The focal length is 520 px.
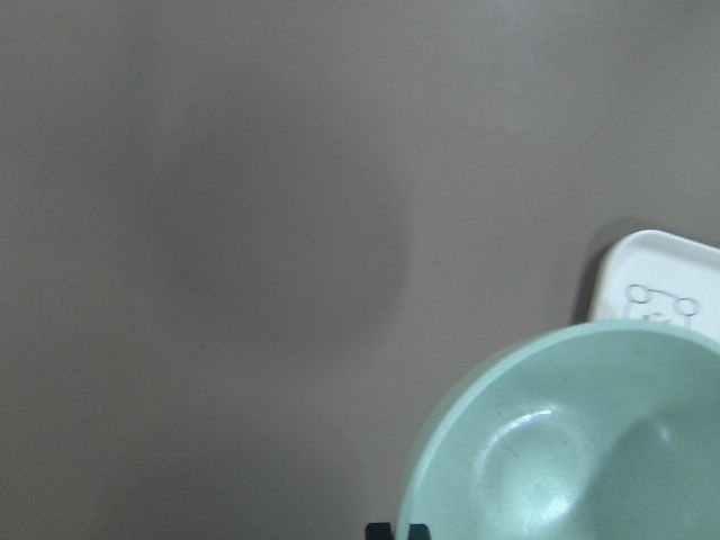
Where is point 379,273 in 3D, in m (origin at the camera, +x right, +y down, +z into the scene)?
(0.012, 0.001, 0.320)

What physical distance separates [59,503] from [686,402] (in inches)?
12.00

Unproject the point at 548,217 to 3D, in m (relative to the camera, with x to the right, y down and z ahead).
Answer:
(0.124, -0.037, 0.345)

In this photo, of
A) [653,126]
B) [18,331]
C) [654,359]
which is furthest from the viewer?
[653,126]

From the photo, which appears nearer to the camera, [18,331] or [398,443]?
[18,331]

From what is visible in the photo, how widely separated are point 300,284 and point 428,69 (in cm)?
15.4

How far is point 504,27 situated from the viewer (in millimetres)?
336

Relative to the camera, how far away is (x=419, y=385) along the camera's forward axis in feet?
1.07

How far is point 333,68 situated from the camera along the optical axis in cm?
31.1

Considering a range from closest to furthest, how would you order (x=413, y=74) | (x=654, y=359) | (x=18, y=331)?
1. (x=654, y=359)
2. (x=18, y=331)
3. (x=413, y=74)

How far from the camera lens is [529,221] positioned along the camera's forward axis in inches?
13.47

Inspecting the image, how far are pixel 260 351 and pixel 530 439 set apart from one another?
16.4cm

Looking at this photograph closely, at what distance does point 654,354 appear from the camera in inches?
7.20

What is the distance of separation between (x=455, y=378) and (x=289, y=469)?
11.6 centimetres

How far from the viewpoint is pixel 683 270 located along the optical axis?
0.37 m

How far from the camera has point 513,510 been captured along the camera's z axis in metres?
0.19

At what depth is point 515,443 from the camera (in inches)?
7.63

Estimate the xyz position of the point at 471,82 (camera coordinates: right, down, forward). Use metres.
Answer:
(0.070, -0.121, 0.331)

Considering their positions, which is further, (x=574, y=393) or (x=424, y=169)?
(x=424, y=169)

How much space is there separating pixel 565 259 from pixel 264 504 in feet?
0.80

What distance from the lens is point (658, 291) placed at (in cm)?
36.4

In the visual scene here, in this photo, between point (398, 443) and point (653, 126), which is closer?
point (398, 443)

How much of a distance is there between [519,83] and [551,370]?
0.22 m
